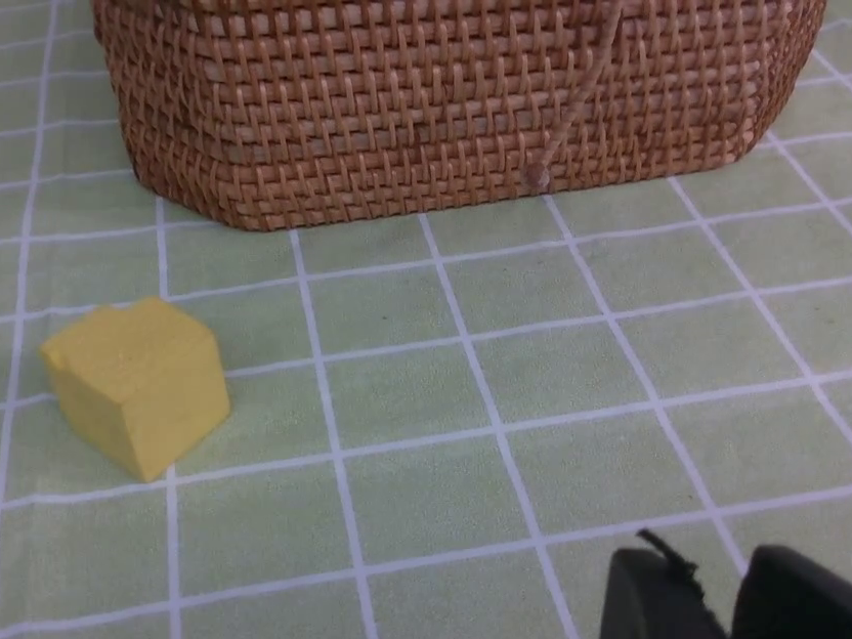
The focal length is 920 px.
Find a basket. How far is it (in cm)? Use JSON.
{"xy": [451, 103], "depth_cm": 31.1}
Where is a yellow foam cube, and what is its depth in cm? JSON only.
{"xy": [133, 385], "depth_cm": 24.2}
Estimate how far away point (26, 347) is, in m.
0.302
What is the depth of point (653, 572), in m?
0.104
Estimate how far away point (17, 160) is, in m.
0.378
